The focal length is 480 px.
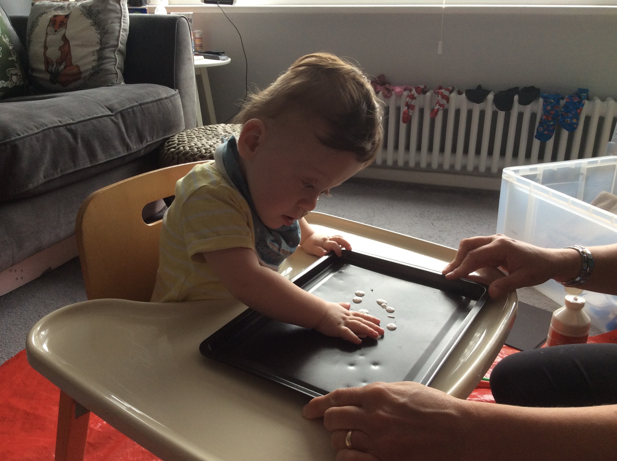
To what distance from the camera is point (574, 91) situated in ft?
7.06

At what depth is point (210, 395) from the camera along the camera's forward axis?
0.46 m

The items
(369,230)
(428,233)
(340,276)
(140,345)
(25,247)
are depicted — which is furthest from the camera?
(428,233)

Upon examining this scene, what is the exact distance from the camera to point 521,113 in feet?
7.32

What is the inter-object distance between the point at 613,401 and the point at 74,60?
203 centimetres

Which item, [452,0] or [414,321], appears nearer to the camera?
[414,321]

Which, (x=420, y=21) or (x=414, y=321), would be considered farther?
(x=420, y=21)

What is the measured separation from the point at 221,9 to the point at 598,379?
8.23ft

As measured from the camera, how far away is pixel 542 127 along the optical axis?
214 centimetres

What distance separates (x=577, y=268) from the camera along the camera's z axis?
71cm

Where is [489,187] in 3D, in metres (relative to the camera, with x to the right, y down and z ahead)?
(0.93, -0.22, 2.44)

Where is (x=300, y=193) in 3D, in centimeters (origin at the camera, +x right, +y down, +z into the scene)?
(-1, -5, 62)

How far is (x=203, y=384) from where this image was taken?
1.58ft

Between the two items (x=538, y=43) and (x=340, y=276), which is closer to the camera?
(x=340, y=276)

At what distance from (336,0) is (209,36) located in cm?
74

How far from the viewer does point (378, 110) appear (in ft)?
2.09

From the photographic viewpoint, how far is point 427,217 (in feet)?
6.93

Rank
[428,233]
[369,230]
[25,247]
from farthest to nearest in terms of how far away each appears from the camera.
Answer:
[428,233] > [25,247] > [369,230]

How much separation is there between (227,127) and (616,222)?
4.30 feet

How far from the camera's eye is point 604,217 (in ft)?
4.09

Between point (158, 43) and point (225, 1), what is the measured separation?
792mm

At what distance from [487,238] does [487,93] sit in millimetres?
1753

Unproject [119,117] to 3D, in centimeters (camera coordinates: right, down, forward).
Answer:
(-63, -37, 157)
